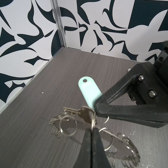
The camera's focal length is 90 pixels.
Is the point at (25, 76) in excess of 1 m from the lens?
nope
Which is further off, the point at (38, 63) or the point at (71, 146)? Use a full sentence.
When the point at (38, 63) and the point at (71, 146) are compared by camera distance, the farther is the point at (38, 63).
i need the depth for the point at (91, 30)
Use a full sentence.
The picture puts the point at (91, 30) at a depth of 0.634 m.
